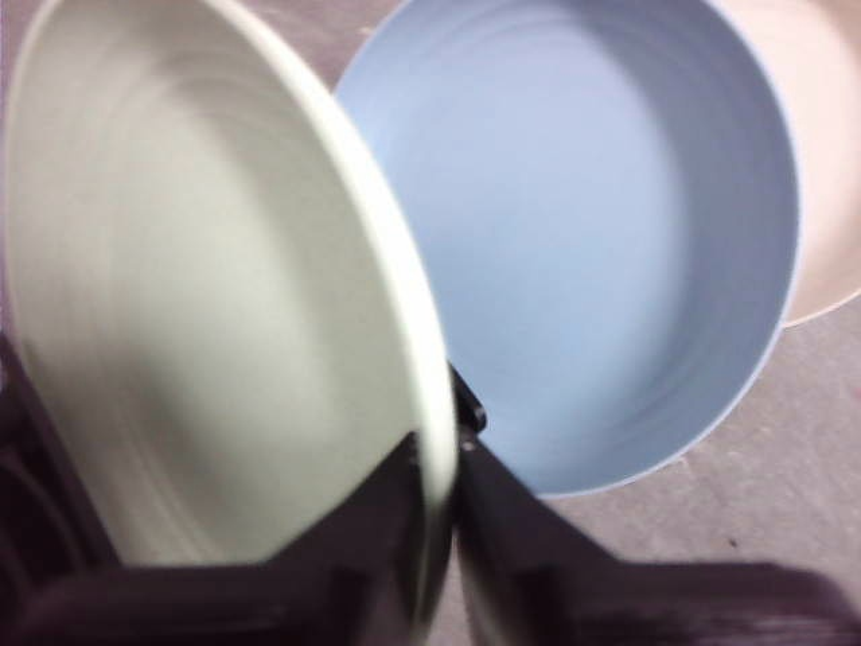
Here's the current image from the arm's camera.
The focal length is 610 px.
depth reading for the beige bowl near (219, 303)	17.6 centimeters
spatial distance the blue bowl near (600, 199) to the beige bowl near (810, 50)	19.2 centimeters
